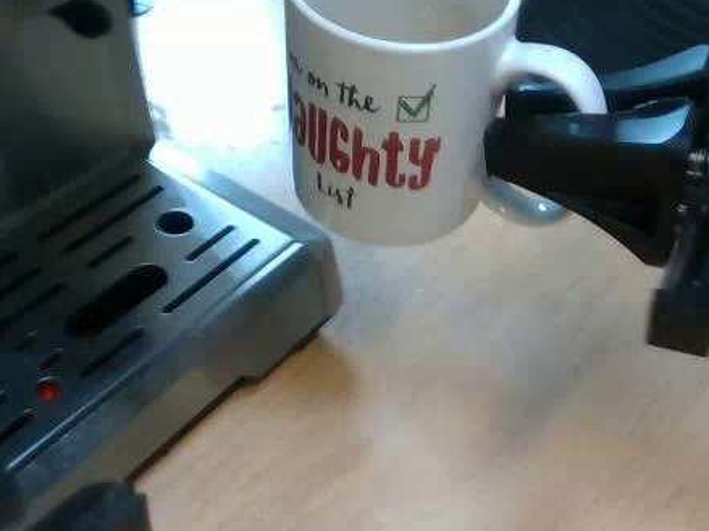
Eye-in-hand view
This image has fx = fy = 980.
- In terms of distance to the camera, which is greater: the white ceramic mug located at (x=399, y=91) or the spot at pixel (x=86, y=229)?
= spot at pixel (x=86, y=229)
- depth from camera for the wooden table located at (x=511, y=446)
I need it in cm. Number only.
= 47.8
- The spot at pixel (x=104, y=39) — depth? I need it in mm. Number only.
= 487
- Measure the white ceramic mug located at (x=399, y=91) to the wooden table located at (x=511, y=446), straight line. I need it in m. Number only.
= 0.224
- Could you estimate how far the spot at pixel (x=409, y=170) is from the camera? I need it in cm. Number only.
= 34.6
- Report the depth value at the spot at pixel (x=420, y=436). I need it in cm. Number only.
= 47.8
